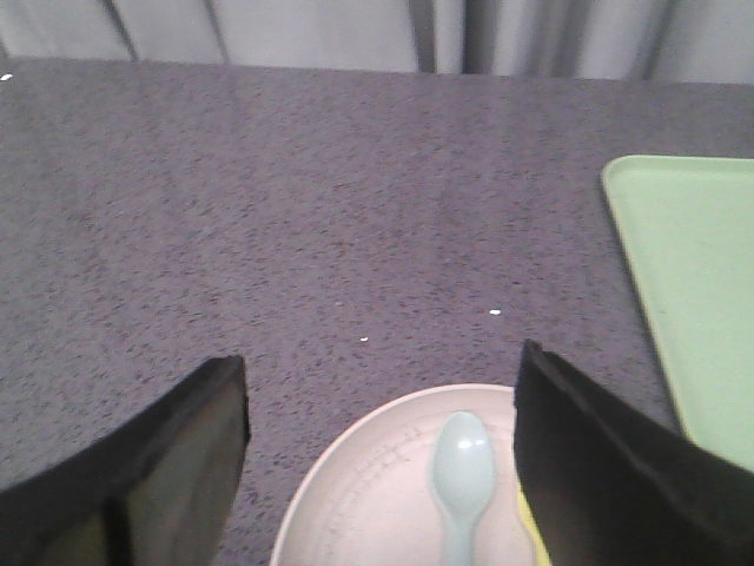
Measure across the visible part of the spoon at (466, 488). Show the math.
Actual size ≈ 3.1 cm
Endpoints: (431, 488), (494, 488)
Size in the image = 494 - 431 = 63 px
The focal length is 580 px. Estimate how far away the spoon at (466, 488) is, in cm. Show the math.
Distance = focal length × actual size / size in the image = 580 × 3.1 / 63 = 28.5 cm
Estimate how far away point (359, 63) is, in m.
0.574
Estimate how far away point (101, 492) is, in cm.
6.6
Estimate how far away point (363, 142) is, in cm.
49.5
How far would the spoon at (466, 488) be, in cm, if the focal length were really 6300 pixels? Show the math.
Distance = focal length × actual size / size in the image = 6300 × 3.1 / 63 = 310.0 cm
